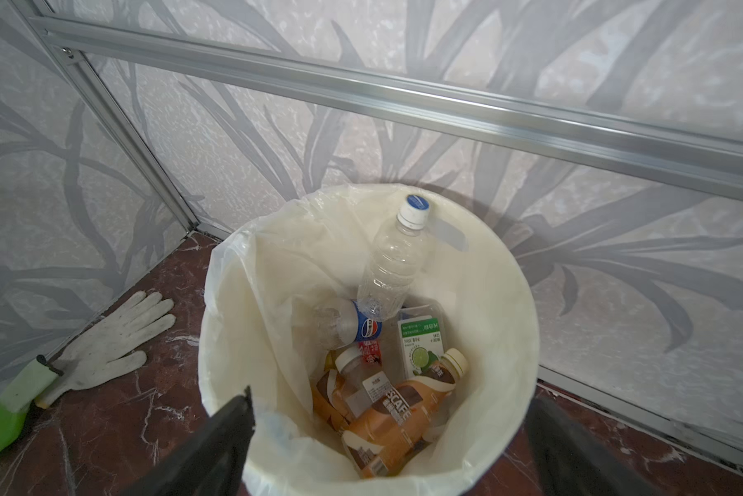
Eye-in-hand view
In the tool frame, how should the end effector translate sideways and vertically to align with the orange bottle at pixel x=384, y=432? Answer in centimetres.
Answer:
It's 0.1 cm right and 18.8 cm down in the gripper's frame.
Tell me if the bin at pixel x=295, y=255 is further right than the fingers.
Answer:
No
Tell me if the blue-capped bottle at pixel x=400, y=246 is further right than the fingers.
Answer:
Yes
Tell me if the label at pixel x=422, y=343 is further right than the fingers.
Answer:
Yes
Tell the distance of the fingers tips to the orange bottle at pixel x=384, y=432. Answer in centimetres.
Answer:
Something like 21.7 cm.
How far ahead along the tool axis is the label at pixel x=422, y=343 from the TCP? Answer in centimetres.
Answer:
About 21.5 cm, forward only.
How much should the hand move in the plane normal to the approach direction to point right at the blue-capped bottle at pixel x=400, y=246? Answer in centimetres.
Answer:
It's 2.2 cm right and 6.5 cm down.
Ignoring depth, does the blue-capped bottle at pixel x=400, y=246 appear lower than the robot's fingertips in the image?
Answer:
No.
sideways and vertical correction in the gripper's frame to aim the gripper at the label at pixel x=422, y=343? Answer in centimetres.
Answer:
Aligning the claw with the label at pixel x=422, y=343 in the gripper frame takes 5.2 cm right and 18.2 cm down.
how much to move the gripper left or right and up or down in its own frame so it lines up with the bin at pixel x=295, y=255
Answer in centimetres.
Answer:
The alignment correction needed for the bin at pixel x=295, y=255 in the end effector's frame is 9.8 cm left and 5.9 cm down.
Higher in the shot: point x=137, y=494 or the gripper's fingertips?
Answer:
In the shot, the gripper's fingertips appear higher than point x=137, y=494.
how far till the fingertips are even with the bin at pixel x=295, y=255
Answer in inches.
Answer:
The bin at pixel x=295, y=255: 8.6 in.
